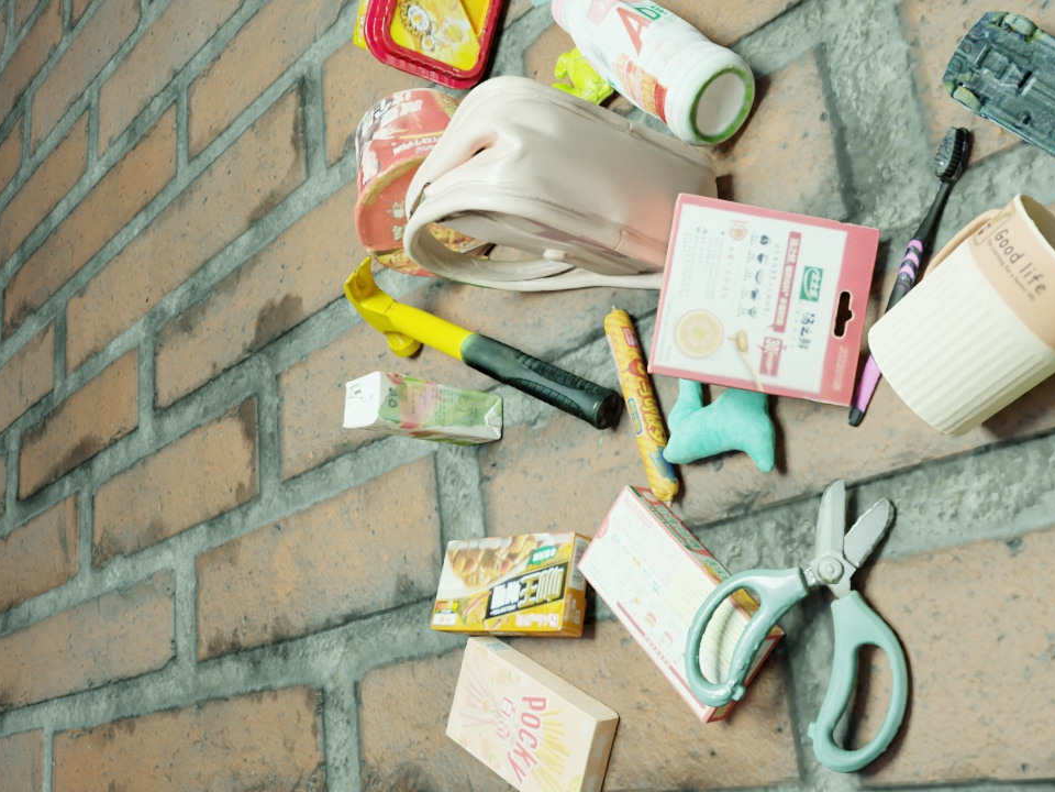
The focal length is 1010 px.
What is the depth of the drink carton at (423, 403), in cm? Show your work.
Opposite edges: (344, 396), (502, 419)
Actual size ~ 13.2 cm
Size in pixels = sqrt((502 - 344)**2 + (419 - 396)**2) = 160 px
Distance = focal length * actual size / size in pixels = 1010 * 13.2 / 160 = 83.3 cm
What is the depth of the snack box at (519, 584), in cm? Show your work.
Opposite edges: (438, 584), (586, 584)
Actual size ~ 11.6 cm
Size in pixels = 586 - 438 = 148 px
Distance = focal length * actual size / size in pixels = 1010 * 11.6 / 148 = 79.2 cm
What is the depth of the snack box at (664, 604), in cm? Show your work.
Opposite edges: (591, 538), (732, 710)
Actual size ~ 15.2 cm
Size in pixels = sqrt((732 - 591)**2 + (710 - 538)**2) = 222 px
Distance = focal length * actual size / size in pixels = 1010 * 15.2 / 222 = 69.2 cm
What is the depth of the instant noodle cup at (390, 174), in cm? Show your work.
Opposite edges: (422, 87), (422, 276)
Actual size ~ 16.3 cm
Size in pixels = 276 - 87 = 189 px
Distance = focal length * actual size / size in pixels = 1010 * 16.3 / 189 = 87.1 cm
